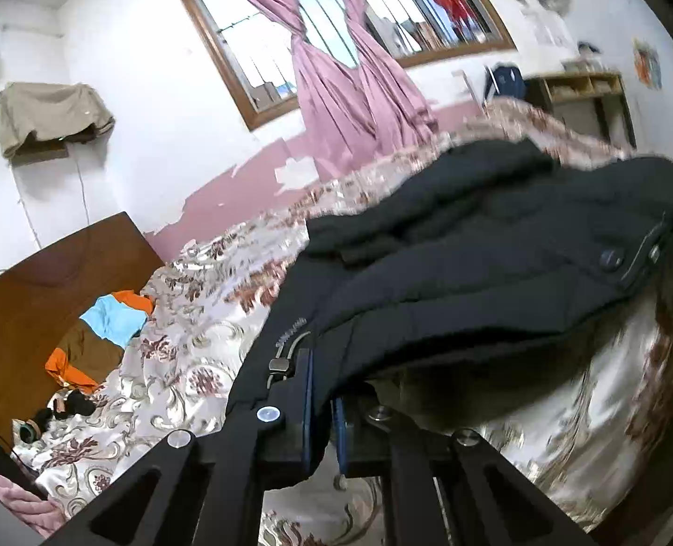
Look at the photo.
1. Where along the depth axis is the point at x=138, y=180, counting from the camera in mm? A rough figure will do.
Its depth is about 1331 mm.
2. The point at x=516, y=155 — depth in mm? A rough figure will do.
About 335 mm from the camera.
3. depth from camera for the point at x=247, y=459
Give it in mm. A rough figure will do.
Somewhere near 56 mm.
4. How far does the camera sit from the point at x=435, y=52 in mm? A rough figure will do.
It's 1196 mm away.
